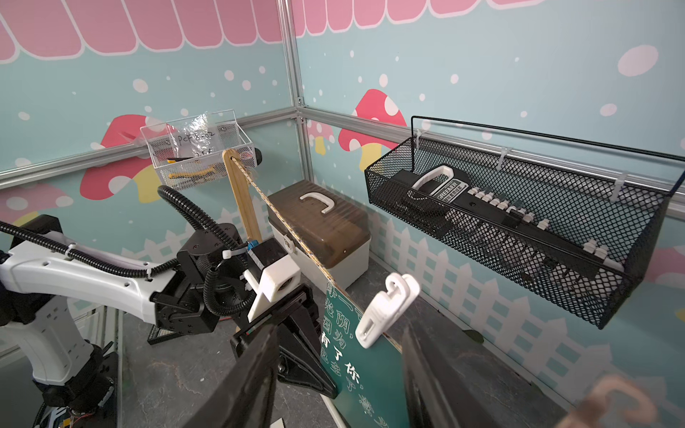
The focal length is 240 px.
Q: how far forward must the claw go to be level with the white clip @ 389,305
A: around 3.8 cm
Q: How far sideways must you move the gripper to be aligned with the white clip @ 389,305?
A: right by 2.5 cm
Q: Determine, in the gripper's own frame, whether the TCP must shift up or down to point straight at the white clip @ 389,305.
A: down
